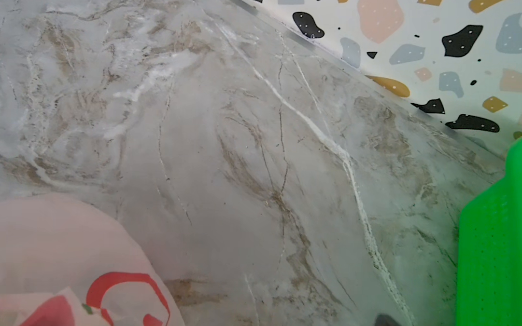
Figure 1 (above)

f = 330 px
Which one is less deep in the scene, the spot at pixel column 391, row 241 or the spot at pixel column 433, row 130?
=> spot at pixel column 391, row 241
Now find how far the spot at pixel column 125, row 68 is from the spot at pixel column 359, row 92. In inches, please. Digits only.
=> 11.2
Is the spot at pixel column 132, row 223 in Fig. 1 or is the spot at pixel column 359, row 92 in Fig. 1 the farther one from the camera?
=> spot at pixel column 359, row 92 in Fig. 1
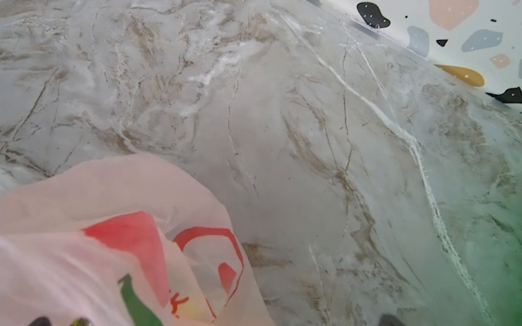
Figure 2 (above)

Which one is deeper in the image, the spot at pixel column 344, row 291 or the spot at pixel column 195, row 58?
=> spot at pixel column 195, row 58
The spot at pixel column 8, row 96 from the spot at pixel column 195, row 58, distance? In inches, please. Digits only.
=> 8.1
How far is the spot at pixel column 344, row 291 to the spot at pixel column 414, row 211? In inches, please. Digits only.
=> 4.4
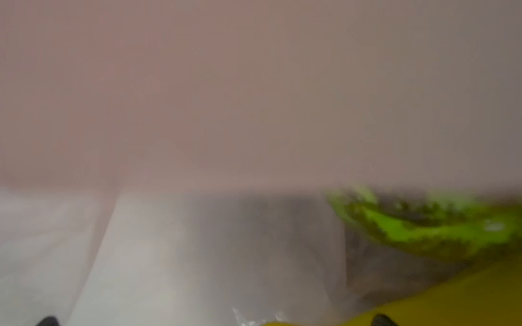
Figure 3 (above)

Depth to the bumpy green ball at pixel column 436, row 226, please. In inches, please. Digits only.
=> 4.9
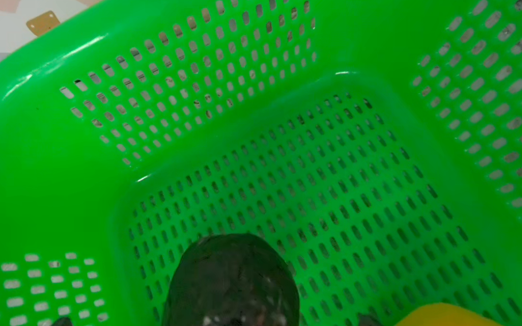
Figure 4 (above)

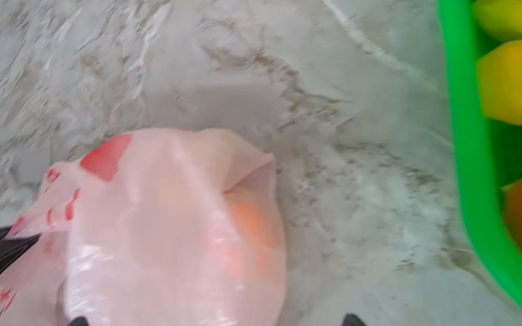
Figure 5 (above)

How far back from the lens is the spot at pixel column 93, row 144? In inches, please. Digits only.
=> 16.3
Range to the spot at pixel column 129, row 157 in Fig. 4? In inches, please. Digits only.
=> 7.3
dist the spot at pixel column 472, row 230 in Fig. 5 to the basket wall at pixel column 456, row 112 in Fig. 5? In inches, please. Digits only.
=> 2.4
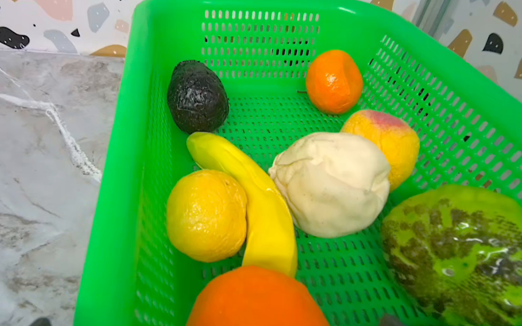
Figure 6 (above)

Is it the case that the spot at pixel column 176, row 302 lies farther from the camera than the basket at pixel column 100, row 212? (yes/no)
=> yes
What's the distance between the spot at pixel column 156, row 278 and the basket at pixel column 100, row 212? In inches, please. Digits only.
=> 1.8
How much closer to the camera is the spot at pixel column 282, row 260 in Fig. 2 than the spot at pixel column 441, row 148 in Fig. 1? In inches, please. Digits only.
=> 5.2
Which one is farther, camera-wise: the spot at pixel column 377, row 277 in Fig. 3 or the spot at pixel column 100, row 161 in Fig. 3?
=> spot at pixel column 100, row 161 in Fig. 3
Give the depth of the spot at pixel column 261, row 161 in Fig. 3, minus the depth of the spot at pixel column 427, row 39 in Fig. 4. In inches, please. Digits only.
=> -1.1
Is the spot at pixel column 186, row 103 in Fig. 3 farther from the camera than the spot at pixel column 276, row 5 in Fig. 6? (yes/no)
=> no
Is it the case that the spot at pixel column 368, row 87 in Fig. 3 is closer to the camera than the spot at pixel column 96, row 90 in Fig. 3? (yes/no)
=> yes
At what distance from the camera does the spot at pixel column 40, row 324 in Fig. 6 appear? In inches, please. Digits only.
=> 3.3
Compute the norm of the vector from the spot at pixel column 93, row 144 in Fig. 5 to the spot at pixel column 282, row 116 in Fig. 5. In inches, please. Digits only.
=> 10.3
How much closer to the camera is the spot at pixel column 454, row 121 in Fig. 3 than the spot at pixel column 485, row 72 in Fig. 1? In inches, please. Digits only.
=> 11.3
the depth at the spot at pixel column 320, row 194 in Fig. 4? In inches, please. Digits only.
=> 7.7
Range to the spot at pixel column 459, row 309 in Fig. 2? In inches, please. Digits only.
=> 12.6
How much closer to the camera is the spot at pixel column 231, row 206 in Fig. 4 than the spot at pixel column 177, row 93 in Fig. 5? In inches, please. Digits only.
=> 7.8
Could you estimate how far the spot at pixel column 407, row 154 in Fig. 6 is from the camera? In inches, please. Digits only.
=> 10.3
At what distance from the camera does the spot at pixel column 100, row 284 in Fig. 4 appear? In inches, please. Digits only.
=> 6.6
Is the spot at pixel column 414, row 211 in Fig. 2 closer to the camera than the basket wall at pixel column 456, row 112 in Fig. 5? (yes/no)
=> no
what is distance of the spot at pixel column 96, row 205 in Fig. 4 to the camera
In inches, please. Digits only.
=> 7.0
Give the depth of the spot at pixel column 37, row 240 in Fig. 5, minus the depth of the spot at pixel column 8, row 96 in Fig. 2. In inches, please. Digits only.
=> -3.0
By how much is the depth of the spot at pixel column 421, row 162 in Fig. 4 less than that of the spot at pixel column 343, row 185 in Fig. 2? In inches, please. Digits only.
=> 6.0
